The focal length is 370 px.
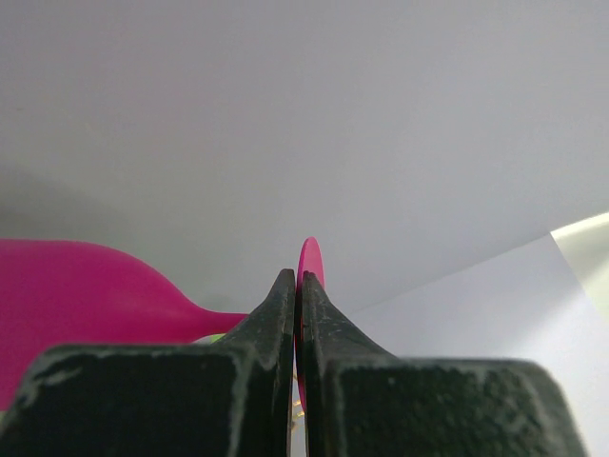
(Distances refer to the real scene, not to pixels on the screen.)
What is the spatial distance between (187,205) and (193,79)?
15.6 cm

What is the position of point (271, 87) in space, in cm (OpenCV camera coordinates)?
(-2.4, -10.8, 27.8)

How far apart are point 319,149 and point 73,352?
343 mm

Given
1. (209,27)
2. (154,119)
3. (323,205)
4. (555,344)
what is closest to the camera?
(209,27)

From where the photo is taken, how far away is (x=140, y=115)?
0.259m

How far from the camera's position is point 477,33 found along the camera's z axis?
298 mm

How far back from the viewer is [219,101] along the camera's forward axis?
0.271 m

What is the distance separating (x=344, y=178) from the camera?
0.429 m

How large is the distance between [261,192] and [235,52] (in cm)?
17.1

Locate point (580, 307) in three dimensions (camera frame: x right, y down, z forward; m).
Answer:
(0.640, 0.178, 0.850)

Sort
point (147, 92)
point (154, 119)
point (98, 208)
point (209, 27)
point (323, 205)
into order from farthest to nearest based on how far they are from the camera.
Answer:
point (323, 205) → point (98, 208) → point (154, 119) → point (147, 92) → point (209, 27)

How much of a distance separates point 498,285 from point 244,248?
0.702m

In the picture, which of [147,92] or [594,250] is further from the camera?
[594,250]

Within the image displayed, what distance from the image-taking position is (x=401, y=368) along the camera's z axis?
34mm

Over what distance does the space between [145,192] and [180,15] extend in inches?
6.79

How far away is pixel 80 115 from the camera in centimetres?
24.4

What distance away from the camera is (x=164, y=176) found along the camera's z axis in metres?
0.325

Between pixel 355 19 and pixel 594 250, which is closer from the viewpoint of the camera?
pixel 355 19

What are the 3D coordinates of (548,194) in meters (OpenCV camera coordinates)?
(0.449, -0.066, 0.675)

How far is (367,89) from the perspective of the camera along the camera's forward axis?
1.038 feet

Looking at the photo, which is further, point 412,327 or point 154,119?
point 412,327

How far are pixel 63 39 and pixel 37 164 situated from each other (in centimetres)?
10.9

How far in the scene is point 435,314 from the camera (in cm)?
93.5
